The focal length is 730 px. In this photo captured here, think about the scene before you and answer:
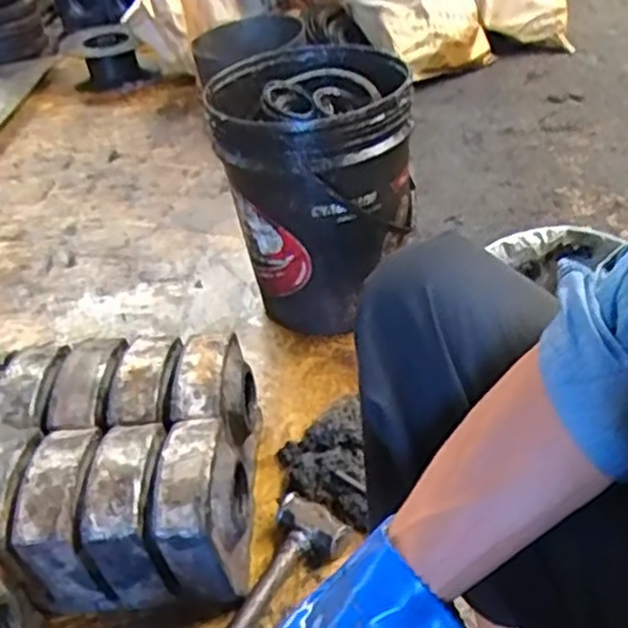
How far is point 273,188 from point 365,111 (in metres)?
0.172

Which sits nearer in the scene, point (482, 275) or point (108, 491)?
point (482, 275)

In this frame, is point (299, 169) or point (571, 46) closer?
point (299, 169)

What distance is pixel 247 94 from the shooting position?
4.354 feet

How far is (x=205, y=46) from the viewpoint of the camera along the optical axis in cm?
235.3

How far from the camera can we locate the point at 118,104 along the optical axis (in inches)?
104.20

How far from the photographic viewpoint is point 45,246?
165.7 cm

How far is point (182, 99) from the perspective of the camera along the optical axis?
8.300ft

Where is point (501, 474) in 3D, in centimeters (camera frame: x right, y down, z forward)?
(11.3, 9.7, 42.8)

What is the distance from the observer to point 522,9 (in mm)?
2318

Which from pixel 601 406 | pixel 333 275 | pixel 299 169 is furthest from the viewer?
pixel 333 275

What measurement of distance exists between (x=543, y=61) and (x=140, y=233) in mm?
1394

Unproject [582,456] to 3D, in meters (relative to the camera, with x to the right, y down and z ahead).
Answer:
(0.159, 0.084, 0.416)

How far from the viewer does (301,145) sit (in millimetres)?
1040

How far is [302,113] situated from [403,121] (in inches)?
7.95

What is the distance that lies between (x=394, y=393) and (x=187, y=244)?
1159 millimetres

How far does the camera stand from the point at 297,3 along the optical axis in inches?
108.50

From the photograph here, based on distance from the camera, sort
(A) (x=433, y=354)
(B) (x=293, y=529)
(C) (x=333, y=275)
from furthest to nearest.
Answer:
(C) (x=333, y=275)
(B) (x=293, y=529)
(A) (x=433, y=354)

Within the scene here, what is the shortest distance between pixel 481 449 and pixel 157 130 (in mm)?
2040

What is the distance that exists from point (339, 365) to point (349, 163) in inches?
12.64

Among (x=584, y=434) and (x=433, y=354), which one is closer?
(x=584, y=434)

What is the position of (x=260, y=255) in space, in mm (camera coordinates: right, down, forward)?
(-87, -95, 1225)

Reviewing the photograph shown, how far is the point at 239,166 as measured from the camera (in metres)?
1.122
